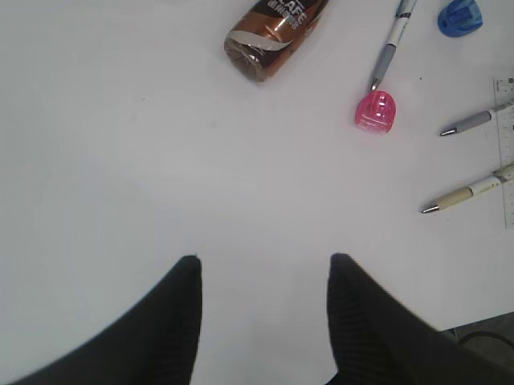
To point the jaws dead-on at the grey pen near (377,75), how much should they move horizontally and vertically in the tool frame?
1. left: 120 millimetres and down: 25 millimetres 2. right: 120 millimetres and down: 25 millimetres 3. right: 120 millimetres and up: 25 millimetres 4. left: 120 millimetres and up: 25 millimetres
-> 3
Left or right: where is the bottle near (275,27) relative to the jaws?
1. left 2. right
-> 2
Give the lateral move that would center the gripper on the ruler near (503,84).
1. left: 260 millimetres 2. right: 260 millimetres
-> 2
